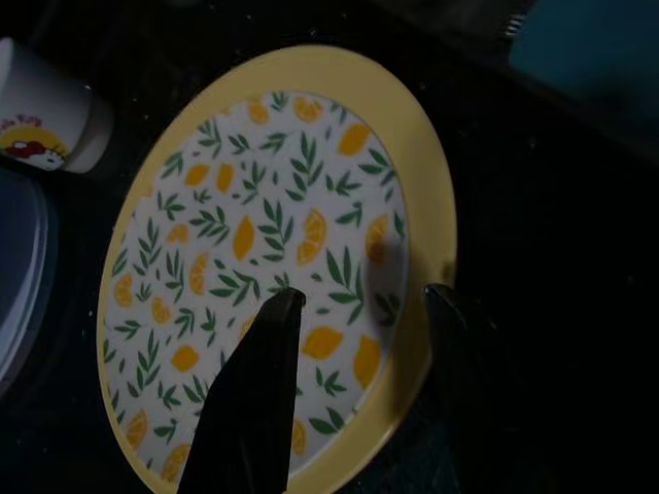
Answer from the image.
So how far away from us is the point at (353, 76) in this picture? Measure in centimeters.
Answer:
17.0 cm from the camera.
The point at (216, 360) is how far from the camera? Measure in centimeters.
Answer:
It's 19.3 cm away.
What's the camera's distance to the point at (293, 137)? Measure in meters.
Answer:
About 0.192 m.
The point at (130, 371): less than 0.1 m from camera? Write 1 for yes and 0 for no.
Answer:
0
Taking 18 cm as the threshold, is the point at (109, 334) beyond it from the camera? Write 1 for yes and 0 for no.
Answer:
1
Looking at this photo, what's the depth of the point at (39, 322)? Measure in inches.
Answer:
Estimated at 12.6 in.
